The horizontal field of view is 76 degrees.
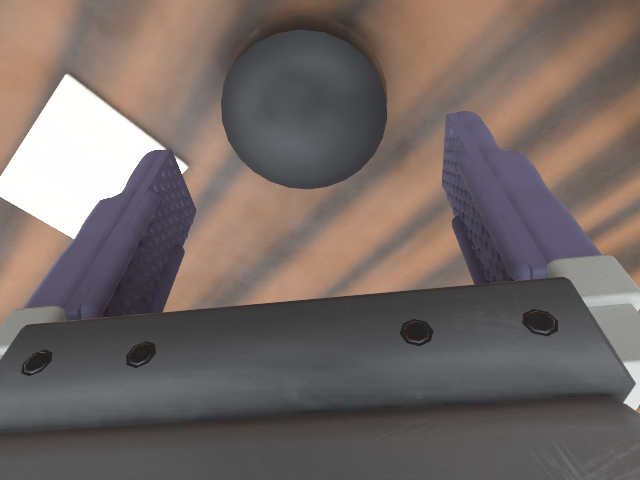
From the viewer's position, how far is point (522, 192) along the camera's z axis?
9.9cm

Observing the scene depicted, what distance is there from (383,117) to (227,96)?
0.230 ft

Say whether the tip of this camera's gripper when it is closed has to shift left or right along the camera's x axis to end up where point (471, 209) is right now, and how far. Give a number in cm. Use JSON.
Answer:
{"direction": "right", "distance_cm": 4.6}

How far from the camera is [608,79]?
20.5 cm

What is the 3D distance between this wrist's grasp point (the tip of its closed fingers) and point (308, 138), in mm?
42

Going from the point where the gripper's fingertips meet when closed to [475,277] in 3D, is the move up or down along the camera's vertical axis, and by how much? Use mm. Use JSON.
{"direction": "down", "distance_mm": 37}

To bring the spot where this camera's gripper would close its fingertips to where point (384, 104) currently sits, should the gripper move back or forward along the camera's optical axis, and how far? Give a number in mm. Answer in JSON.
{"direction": "forward", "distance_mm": 33}

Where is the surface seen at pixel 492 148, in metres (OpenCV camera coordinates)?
(0.048, -0.026, 0.116)

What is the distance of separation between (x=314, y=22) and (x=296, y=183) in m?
0.07

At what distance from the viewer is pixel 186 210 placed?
15.2 centimetres

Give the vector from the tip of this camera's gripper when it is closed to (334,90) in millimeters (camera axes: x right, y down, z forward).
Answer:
(10, -36, 23)

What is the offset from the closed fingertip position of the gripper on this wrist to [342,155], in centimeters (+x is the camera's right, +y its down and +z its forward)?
(1.4, -1.3, 4.3)

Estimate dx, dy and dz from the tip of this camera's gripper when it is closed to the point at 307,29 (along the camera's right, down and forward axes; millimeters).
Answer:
(-2, -58, 15)

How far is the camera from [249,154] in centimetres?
19.5

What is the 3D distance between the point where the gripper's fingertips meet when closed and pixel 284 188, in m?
0.10

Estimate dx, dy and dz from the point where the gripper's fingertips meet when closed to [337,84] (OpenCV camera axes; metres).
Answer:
(0.011, -0.038, 0.021)

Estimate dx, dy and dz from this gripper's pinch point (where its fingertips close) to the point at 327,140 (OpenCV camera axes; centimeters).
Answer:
(0.7, -1.8, 3.8)

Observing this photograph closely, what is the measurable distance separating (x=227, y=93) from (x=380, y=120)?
69mm

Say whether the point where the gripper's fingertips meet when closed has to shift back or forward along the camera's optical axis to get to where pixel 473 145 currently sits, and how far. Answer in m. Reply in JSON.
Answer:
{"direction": "back", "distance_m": 0.032}

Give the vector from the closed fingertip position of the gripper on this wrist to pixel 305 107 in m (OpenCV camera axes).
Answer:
(-0.003, -0.030, 0.028)
